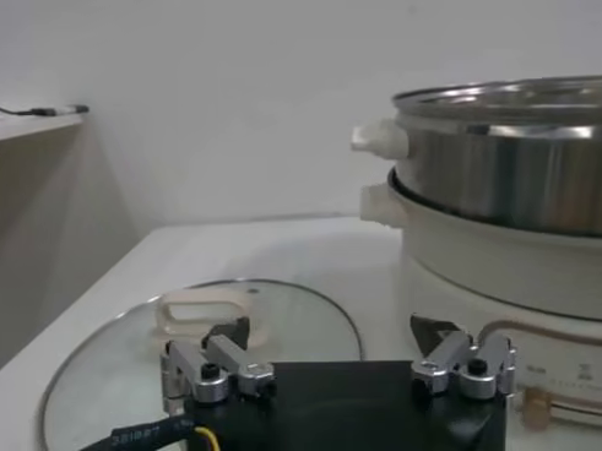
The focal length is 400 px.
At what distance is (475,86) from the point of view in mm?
434

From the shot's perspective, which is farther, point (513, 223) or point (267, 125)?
point (267, 125)

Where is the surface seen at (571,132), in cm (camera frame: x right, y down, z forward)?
(14.4, -4.9, 21.0)

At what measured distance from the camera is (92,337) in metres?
0.43

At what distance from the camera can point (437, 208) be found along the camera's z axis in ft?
0.94

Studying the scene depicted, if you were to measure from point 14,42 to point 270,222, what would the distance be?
0.50 meters

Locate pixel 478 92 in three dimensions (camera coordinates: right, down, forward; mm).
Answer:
(191, -143, 428)

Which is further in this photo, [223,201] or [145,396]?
[223,201]

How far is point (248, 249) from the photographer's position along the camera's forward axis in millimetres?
616

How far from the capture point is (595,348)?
0.24 metres

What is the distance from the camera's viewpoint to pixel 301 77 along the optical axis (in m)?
0.64

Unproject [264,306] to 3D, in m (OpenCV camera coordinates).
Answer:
(-0.041, 0.091, 0.451)

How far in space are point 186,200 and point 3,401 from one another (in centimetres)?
42.3

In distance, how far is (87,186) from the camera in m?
0.72

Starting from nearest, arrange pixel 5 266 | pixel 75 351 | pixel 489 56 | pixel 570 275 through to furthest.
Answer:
1. pixel 570 275
2. pixel 75 351
3. pixel 489 56
4. pixel 5 266

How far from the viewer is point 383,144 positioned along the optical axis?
31.5 cm

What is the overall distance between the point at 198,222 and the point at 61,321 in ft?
1.01

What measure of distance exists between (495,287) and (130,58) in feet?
2.07

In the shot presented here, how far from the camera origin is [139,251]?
25.31 inches

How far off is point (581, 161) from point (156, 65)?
62.0 cm

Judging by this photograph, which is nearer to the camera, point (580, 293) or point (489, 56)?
point (580, 293)

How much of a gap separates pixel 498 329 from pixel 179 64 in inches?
23.40

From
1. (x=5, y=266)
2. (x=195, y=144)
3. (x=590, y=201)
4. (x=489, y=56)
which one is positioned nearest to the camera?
(x=590, y=201)
